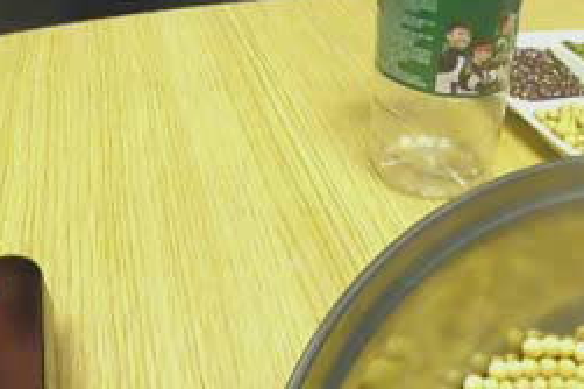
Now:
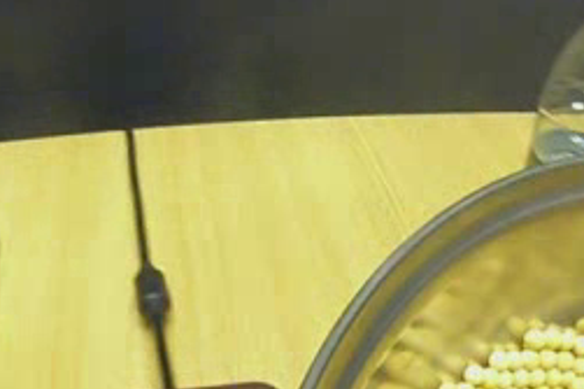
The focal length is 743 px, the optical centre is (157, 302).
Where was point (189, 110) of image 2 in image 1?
[46, 14]
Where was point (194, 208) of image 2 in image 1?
[32, 104]
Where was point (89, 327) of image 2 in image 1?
out of view
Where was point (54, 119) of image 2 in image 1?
out of view
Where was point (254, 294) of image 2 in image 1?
[77, 187]
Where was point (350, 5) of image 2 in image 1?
out of view
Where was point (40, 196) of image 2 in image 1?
out of view
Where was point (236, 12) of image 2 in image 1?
out of view
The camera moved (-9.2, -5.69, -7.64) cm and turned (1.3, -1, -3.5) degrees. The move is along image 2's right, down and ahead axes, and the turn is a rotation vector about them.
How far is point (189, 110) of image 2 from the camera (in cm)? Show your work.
Same point in image 1: (46, 14)
Lens distortion: too large to triangulate
Estimated depth ≈ 67.2 cm
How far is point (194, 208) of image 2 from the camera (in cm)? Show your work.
Same point in image 1: (32, 104)
Lens distortion: too large to triangulate
Estimated depth ≈ 54.1 cm
